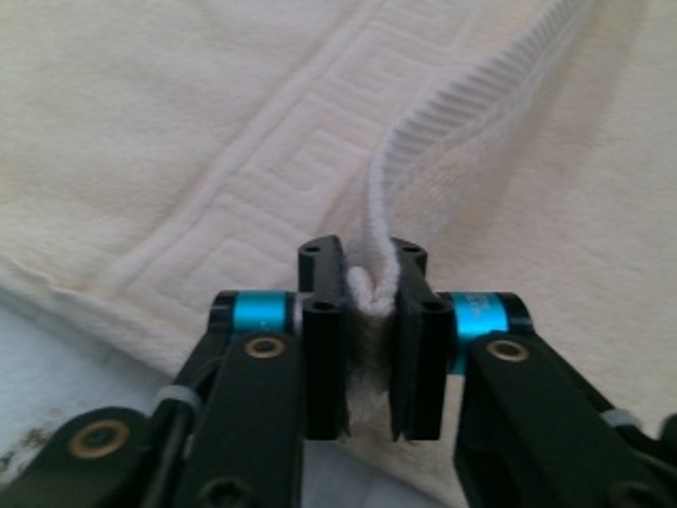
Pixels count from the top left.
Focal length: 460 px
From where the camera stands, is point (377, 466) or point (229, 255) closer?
Point (377, 466).

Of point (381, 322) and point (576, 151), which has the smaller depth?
Point (381, 322).

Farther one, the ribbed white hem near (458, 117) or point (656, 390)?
The ribbed white hem near (458, 117).

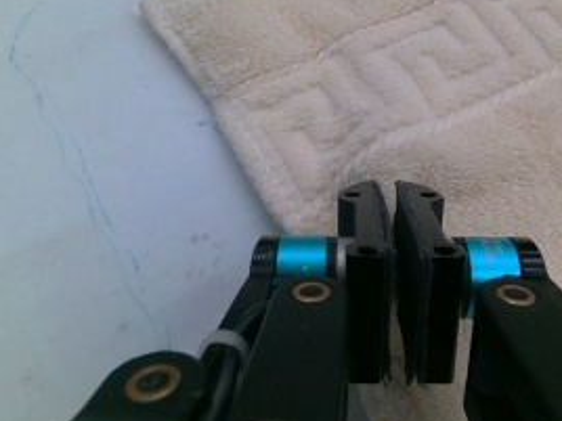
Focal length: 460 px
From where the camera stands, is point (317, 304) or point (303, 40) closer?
Point (317, 304).

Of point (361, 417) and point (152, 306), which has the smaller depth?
Point (361, 417).

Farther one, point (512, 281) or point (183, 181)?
Point (183, 181).

